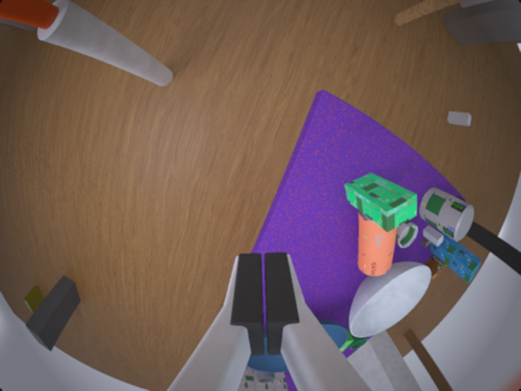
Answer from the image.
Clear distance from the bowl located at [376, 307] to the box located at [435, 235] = 2 inches
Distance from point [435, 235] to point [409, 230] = 3 inches
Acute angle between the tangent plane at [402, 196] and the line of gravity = 0°
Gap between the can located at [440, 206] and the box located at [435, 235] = 1 inch
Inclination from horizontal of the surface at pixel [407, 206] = 1°
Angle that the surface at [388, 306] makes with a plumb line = 37°
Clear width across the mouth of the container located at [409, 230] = 2 inches
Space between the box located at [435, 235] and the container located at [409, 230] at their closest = 3 inches
